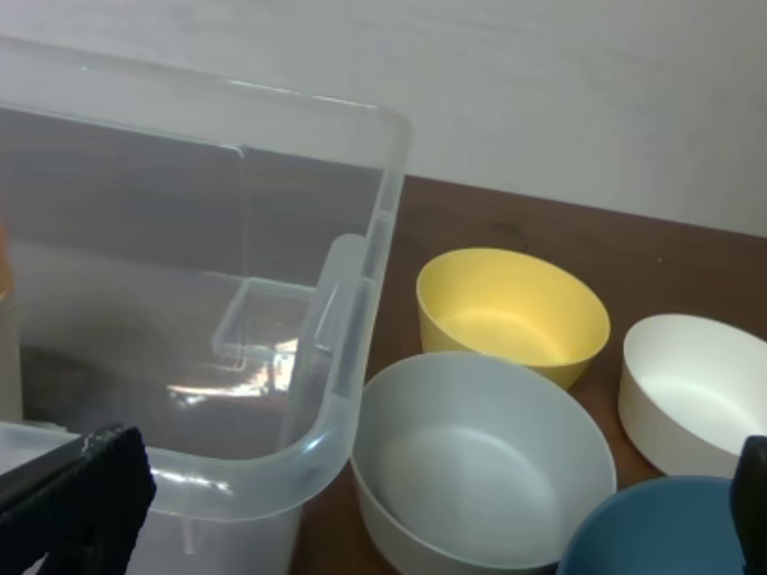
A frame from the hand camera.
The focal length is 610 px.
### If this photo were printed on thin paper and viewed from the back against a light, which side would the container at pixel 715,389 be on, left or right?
left

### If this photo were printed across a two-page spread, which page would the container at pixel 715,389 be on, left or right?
right

